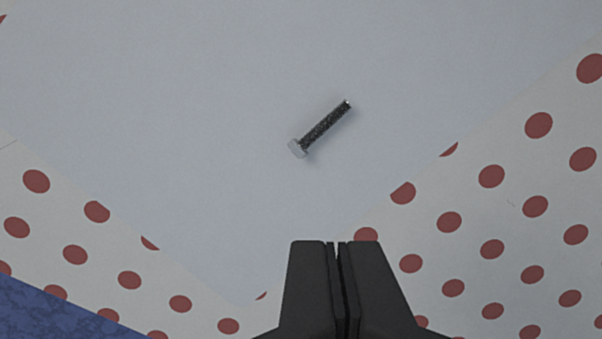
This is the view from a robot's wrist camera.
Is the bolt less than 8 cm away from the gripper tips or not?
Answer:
No
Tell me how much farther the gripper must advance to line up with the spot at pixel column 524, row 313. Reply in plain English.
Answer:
14.8 cm ahead.
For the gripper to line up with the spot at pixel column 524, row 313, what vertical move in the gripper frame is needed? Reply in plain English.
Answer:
Just 16.3 cm down.
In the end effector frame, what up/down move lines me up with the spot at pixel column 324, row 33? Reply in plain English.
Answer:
4.7 cm up relative to the gripper axis.
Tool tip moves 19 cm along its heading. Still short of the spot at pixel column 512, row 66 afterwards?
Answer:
No
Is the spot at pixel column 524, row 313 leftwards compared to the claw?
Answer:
No
